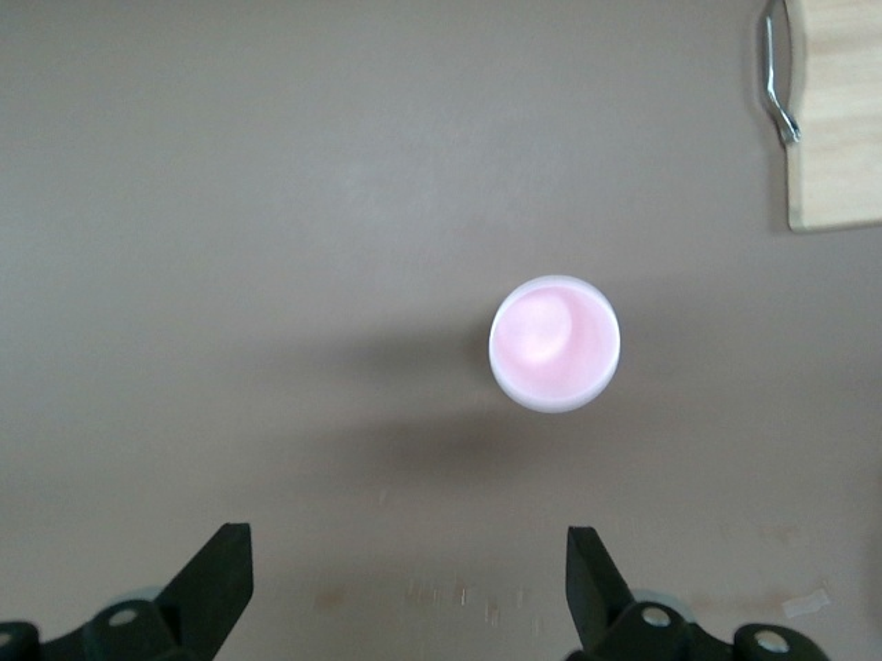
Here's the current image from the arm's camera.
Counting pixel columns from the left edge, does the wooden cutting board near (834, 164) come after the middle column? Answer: yes
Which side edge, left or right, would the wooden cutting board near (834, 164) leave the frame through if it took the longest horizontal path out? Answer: left
